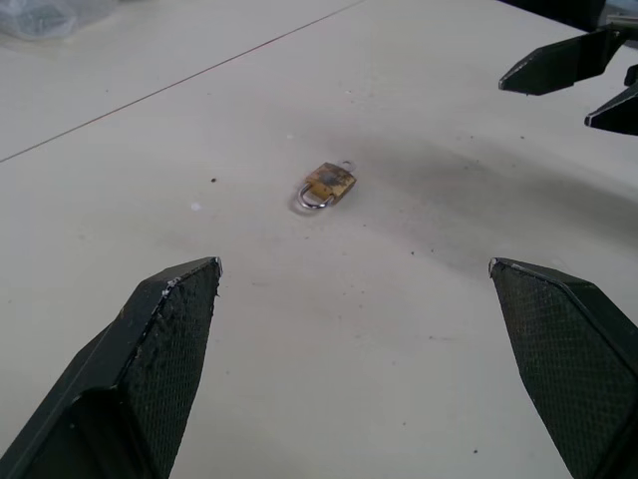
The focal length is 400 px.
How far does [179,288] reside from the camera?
0.251 ft

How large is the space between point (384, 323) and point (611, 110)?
0.507 ft

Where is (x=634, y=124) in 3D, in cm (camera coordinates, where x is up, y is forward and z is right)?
(5.8, 19.3, 15.7)

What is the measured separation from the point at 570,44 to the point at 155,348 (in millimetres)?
268

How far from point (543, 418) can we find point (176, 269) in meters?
0.084

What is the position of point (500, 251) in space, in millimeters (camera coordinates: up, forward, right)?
(-6, 224, 104)

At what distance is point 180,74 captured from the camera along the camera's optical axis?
289mm

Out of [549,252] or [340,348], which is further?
[549,252]

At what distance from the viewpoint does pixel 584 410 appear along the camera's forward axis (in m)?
0.067

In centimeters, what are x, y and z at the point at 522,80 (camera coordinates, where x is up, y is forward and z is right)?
(9.4, 22.7, 11.9)

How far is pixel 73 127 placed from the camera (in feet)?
0.752

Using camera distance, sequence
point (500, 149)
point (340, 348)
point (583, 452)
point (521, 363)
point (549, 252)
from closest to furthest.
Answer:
point (583, 452) → point (521, 363) → point (340, 348) → point (549, 252) → point (500, 149)

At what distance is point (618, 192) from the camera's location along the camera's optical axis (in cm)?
29.1

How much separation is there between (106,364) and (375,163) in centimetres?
22.3

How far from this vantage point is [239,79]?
299 mm

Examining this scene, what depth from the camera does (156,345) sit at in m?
0.066

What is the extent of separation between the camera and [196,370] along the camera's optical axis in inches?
3.26

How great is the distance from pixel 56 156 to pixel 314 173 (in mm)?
143

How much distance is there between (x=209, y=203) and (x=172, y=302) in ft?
0.470

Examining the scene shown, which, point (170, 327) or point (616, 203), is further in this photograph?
point (616, 203)

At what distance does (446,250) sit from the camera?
0.715 feet

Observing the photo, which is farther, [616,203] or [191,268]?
[616,203]

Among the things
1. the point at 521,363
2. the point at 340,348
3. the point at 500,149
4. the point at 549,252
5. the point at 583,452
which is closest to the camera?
the point at 583,452
